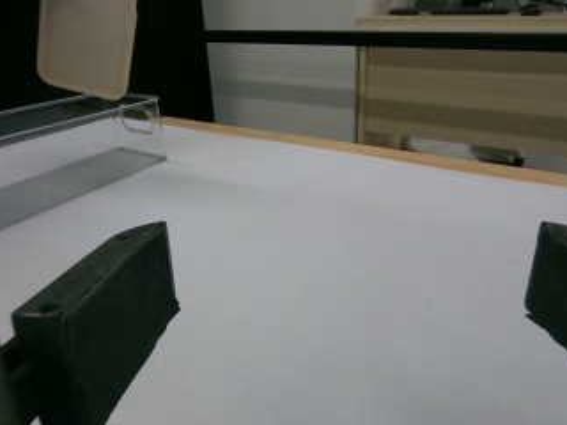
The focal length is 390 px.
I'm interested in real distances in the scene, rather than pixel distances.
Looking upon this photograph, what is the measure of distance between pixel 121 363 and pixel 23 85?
130.1 cm

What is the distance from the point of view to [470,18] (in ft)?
3.984

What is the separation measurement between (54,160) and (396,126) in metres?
1.317

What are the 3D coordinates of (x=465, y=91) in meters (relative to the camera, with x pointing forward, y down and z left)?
(1.286, -0.422, -0.631)

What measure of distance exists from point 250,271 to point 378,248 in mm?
95

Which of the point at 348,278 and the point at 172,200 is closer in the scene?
the point at 348,278

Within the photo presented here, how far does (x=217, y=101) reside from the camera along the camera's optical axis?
187.4cm

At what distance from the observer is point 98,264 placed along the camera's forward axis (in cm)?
7.4

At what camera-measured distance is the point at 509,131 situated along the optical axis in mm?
1270

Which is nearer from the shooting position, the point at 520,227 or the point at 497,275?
the point at 497,275

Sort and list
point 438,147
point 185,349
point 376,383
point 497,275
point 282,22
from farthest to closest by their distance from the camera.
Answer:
point 438,147 → point 282,22 → point 497,275 → point 185,349 → point 376,383

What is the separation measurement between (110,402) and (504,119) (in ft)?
4.818

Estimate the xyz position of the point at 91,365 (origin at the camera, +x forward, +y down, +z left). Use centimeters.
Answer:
(6.6, 2.5, 3.1)

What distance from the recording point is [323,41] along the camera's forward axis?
3.825ft

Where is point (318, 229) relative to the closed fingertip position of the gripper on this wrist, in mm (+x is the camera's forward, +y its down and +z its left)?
(203, 7, -11)

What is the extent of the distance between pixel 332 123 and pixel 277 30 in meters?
0.470

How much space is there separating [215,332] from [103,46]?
322 millimetres

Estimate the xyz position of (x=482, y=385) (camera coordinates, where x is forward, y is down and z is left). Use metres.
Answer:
(0.177, 0.083, -0.096)

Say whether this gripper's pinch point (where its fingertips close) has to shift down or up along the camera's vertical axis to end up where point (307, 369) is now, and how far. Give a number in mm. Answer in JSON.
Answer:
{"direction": "down", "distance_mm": 73}

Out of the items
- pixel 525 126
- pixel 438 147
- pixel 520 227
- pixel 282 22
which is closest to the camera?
pixel 520 227

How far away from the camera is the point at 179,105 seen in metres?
1.540

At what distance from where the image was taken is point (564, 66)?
3.591ft

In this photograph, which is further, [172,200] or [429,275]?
[172,200]

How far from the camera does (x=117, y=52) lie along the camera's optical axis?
39.9 centimetres

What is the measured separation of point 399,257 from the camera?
27.2 cm

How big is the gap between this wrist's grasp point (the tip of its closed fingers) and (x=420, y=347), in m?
0.124

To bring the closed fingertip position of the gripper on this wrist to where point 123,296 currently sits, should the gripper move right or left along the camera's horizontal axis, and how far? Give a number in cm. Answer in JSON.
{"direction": "left", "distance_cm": 4.8}
